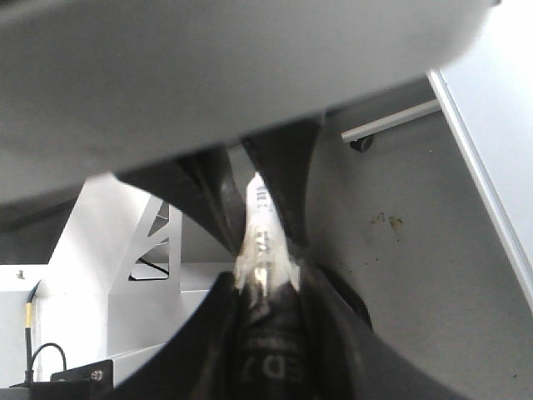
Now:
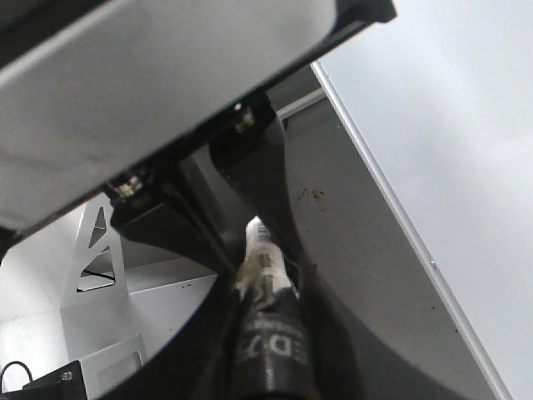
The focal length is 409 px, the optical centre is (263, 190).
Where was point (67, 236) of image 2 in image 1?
[128, 219]
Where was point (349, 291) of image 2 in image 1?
[416, 335]
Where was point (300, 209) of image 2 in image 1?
[372, 234]
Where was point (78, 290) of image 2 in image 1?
[130, 278]
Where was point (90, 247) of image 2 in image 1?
[149, 235]
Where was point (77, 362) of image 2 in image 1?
[110, 361]
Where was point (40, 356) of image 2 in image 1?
[79, 342]
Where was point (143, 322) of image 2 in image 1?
hidden
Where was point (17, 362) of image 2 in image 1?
[53, 345]
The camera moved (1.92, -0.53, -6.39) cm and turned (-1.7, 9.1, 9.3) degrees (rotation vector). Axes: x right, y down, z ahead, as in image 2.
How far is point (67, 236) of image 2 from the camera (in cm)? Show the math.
Match in image 1: (128, 219)
Lens distortion: small
Corrected for the turn = (128, 219) rotated by (1.7, -9.1, -9.3) degrees = (58, 237)
Disparity in x = 58 - 67 = -9 px, too small to triangulate
Estimated depth: about 52.1 cm
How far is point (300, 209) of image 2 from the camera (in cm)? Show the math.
Match in image 1: (372, 234)
Lens distortion: small
Corrected for the turn = (372, 234) rotated by (1.7, -9.1, -9.3) degrees = (309, 208)
Disparity in x = 309 - 300 = 9 px, too small to triangulate
Estimated depth: about 119.5 cm
